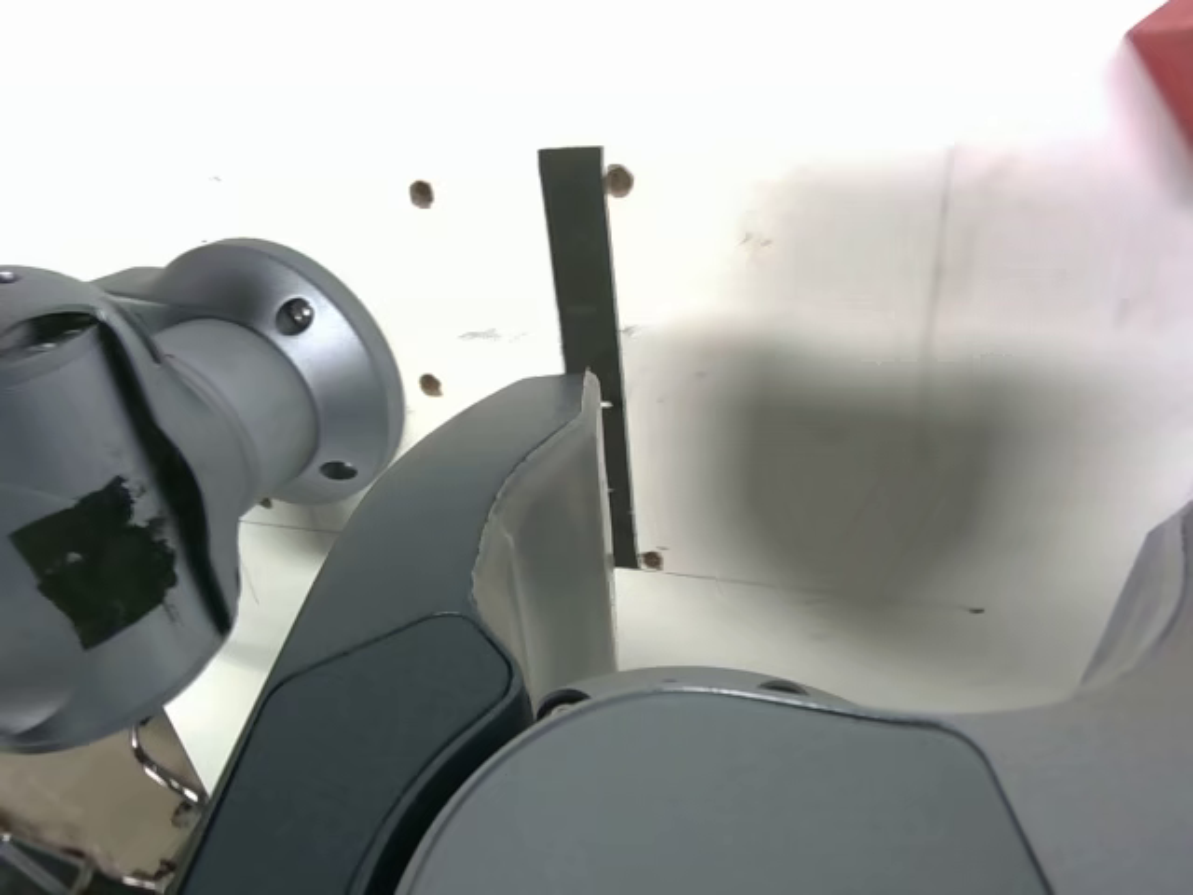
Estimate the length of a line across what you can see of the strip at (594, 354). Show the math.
True size: about 14.8 cm
Endpoints: (569, 148), (621, 566)
Apparent size = sqrt((621 - 569)^2 + (566 - 148)^2) = 421 px
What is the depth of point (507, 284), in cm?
23.5
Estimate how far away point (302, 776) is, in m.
0.062
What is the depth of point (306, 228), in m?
0.246
